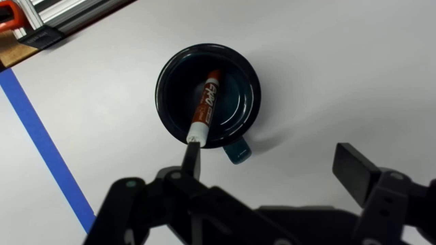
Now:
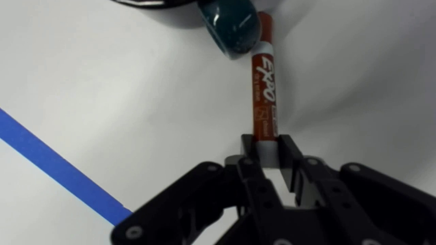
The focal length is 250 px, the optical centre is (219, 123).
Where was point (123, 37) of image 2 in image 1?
[138, 110]
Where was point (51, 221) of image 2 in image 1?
[40, 208]
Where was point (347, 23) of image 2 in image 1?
[269, 147]
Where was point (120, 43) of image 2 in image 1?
[134, 113]
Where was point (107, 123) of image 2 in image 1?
[107, 156]
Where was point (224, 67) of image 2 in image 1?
hidden
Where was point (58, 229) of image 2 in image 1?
[42, 215]
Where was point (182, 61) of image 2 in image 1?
[167, 135]
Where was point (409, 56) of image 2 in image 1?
[301, 177]
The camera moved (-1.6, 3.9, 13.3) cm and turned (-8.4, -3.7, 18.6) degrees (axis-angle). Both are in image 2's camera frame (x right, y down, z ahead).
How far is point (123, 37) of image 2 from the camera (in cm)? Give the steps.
Same point in image 1: (138, 110)
Lens distortion: small
Corrected for the turn = (138, 110) rotated by (8.4, 3.7, -18.6) degrees = (149, 98)
Shift in y = 98 - 37 = 61 px
Pixels from centre = 98 - 123 = -25 px
Depth = (focal length * move down - pixels from centre * move ahead) / shift = (250 * 3.9 - (-25) * 13.3) / 61 = (975 - (-332.5)) / 61 = 1307.5 / 61 = 21.4 cm
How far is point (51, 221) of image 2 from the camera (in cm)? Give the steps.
Same point in image 1: (40, 208)
Lens distortion: small
Corrected for the turn = (40, 208) rotated by (8.4, 3.7, -18.6) degrees = (98, 212)
Shift in x = 98 - 51 = 47 px
Pixels from centre = 98 - 219 = -121 px
Depth = (focal length * move right - pixels from centre * move ahead) / shift = (250 * (-1.6) - (-121) * 13.3) / 47 = (-400 - (-1609.3)) / 47 = 1209.3 / 47 = 25.7 cm
